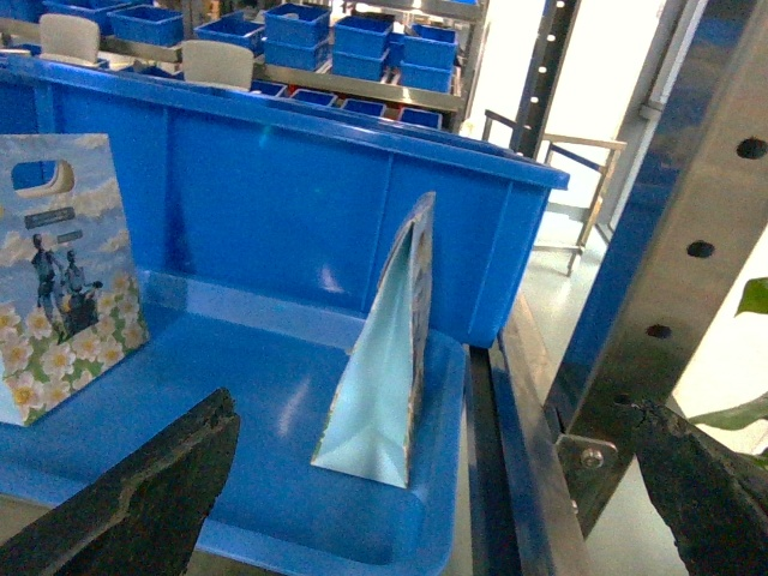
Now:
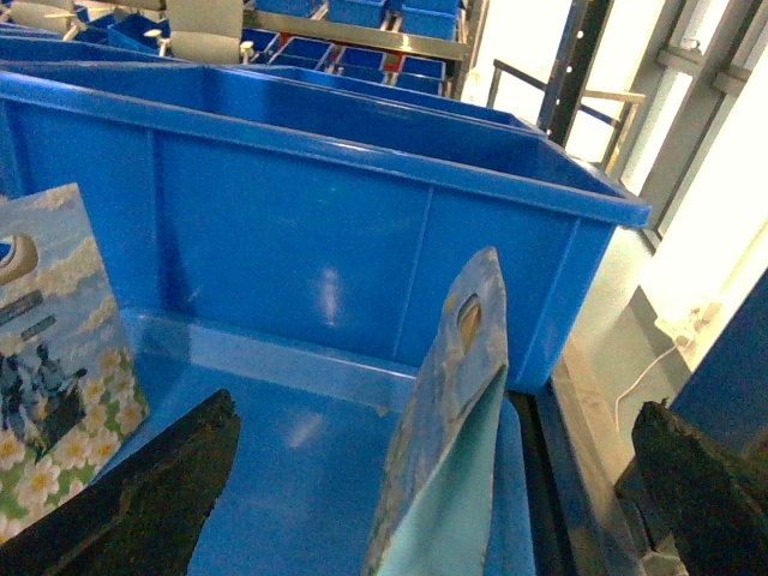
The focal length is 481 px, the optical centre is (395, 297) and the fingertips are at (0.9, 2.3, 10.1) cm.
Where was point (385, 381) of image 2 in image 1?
[354, 327]
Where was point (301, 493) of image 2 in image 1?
[280, 410]
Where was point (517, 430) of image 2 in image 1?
[463, 361]
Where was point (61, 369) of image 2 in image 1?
[83, 276]
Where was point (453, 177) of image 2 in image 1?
[407, 146]
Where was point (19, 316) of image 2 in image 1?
[57, 222]
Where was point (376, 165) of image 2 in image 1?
[345, 137]
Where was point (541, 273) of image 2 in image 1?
[484, 233]
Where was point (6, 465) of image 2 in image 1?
[37, 335]
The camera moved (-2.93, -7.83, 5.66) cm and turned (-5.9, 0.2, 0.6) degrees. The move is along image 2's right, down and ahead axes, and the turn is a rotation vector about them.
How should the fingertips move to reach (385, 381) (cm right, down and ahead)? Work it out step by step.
In image 1: (354, 327)
Lens distortion: small
With the camera's turn undone = (354, 327) rotated by (5.9, -0.2, -0.6) degrees = (352, 278)
Disparity in y = 278 - 381 = -103 px
Pixels from centre = 278 - 297 = -19 px
Depth = (focal length · move down - pixels from centre · move ahead) / disparity = (481 · (-7.83) - (-19) · 5.66) / (-103) = (-3766.23 - (-107.54)) / (-103) = -3658.69 / (-103) = 35.5 cm
Right of the camera = (x - centre x) · depth / focal length = (385 - 395) · 35.5 / 481 = -0.7 cm
Down from the camera = (y - centre y) · depth / focal length = (381 - 297) · 35.5 / 481 = 6.2 cm
From the fingertips = (right, down, depth) - fingertips = (-0.7, 6.2, 35.5) - (0.9, 2.3, 10.1) = (-1.6, 3.9, 25.4) cm
Would closing now pinch that exact spot? no
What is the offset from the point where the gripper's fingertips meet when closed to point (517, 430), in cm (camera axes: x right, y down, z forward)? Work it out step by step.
In image 1: (463, 361)
Lens distortion: small
With the camera's turn undone = (463, 361) rotated by (5.9, -0.2, -0.6) degrees = (461, 310)
Disparity in y = 310 - 430 = -120 px
Pixels from centre = 310 - 297 = 13 px
Depth = (focal length · move down - pixels from centre · move ahead) / disparity = (481 · (-7.83) - 13 · 5.66) / (-120) = (-3766.23 - 73.58) / (-120) = -3839.81 / (-120) = 32.0 cm
Right of the camera = (x - centre x) · depth / focal length = (517 - 395) · 32.0 / 481 = 8.1 cm
Down from the camera = (y - centre y) · depth / focal length = (430 - 297) · 32.0 / 481 = 8.8 cm
From the fingertips = (right, down, depth) - fingertips = (8.1, 8.8, 32.0) - (0.9, 2.3, 10.1) = (7.2, 6.5, 21.9) cm
Would closing now pinch that exact spot? no
